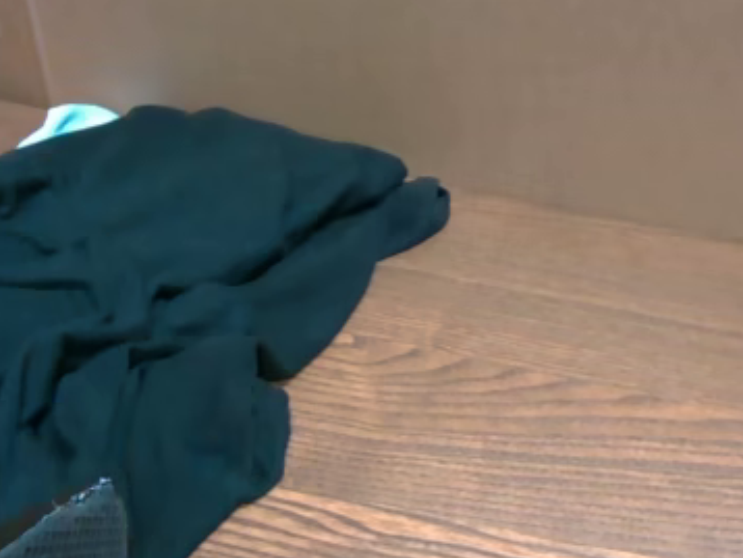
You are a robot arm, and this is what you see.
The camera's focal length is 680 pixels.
Centering the tool tip on the black garment @ (x=57, y=312) calls for a sideways translation of 18.1cm left.
The remaining forward travel before the fingers are even with the black garment @ (x=57, y=312) is 19.8cm.
